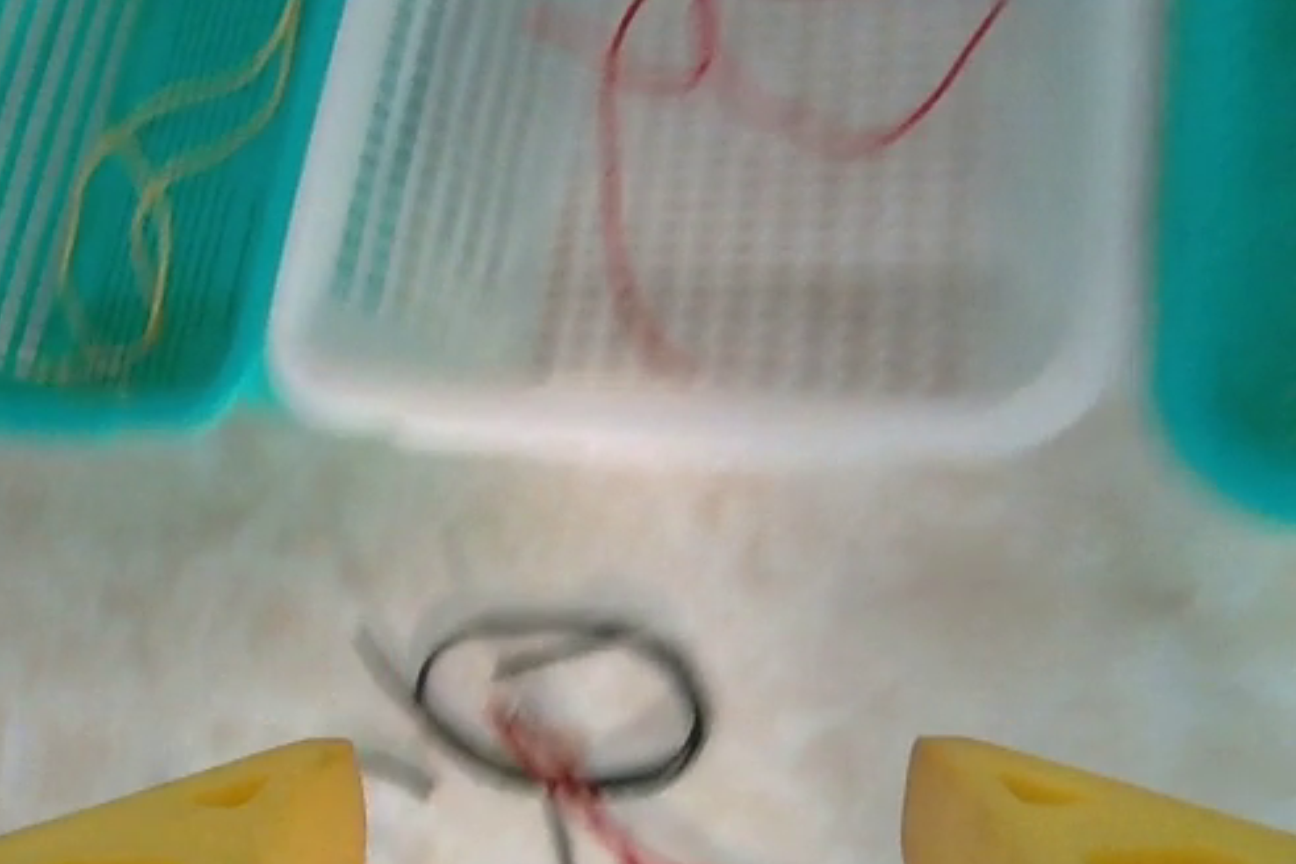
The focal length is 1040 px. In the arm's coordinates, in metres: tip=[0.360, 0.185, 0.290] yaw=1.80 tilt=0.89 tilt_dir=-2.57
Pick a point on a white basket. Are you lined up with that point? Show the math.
White basket: pixel (918, 301)
Going straight down, the gripper lands at: (951, 800)
Gap right in the image ≈ 0.008 m, ignoring height (the point only appears left of the landing spot because of the viewpoint)
Gap up in the image ≈ 0.168 m
Image right, in the arm's axes = (cos(yaw), sin(yaw)) = (cos(1.80), sin(1.80)) = (-0.227, 0.974)
Image up, in the arm's axes = (-sin(yaw), cos(yaw)) = (-0.974, -0.227)
Move = gap right · image right + gap up · image up = 0.008 · (-0.227, 0.974) + 0.168 · (-0.974, -0.227) = (-0.165, -0.030) m
Goal = tip + move = (0.360, 0.185) + (-0.165, -0.030) = (0.195, 0.155) m
Distance to move = √((-0.165)² + (-0.030)²) = 0.168 m
Lined up (within 0.02 m)? 0.168 ≥ 0.02, so no
